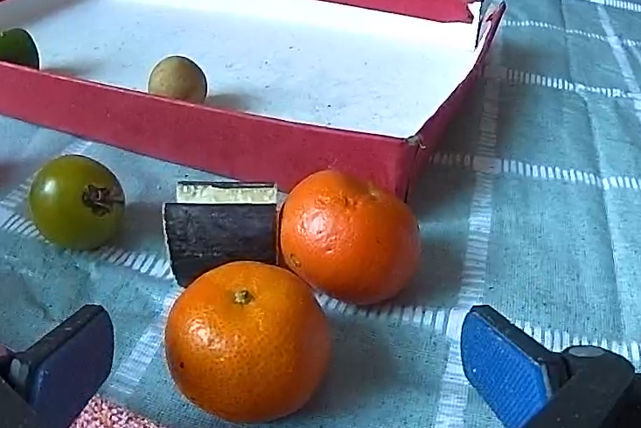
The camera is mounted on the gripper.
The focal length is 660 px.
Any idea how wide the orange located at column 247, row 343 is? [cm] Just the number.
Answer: 4.2
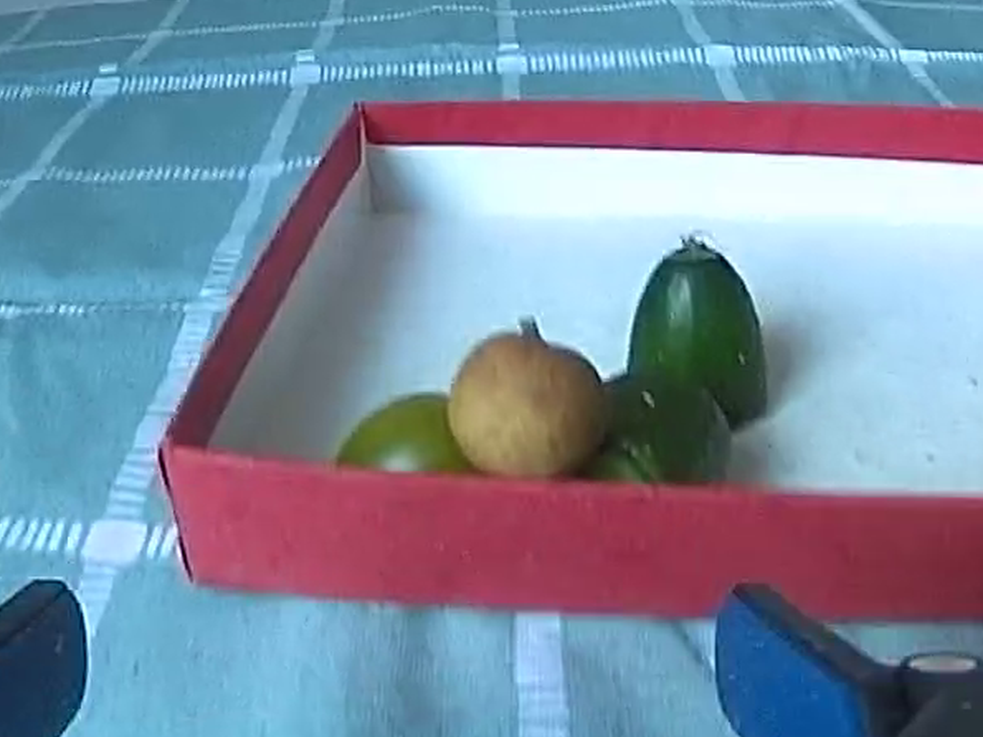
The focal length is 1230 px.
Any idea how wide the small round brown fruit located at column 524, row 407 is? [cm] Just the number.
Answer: 2.7
